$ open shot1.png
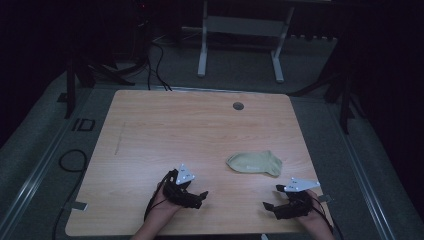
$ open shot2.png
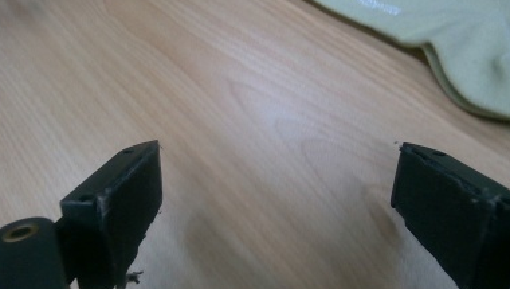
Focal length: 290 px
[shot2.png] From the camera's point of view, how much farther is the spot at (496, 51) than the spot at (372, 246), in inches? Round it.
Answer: 1 inch
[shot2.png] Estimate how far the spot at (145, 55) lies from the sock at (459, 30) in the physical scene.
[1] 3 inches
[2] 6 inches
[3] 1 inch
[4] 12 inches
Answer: [2]
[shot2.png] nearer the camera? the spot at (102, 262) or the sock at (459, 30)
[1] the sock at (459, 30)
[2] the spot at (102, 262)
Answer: [2]
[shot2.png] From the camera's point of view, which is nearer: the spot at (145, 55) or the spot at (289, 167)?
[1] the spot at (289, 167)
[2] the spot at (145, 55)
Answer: [1]
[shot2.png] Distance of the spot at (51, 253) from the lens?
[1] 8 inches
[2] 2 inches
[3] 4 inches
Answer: [2]
